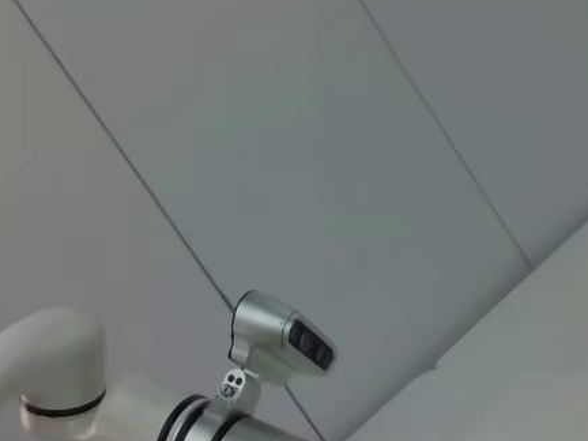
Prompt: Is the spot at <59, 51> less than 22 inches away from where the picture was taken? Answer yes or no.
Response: no

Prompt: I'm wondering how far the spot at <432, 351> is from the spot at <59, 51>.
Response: 23 inches

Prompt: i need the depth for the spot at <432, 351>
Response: 42 inches

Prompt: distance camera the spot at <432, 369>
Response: 41 inches

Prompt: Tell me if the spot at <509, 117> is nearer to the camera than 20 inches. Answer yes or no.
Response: no

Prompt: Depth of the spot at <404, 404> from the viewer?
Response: 38 inches

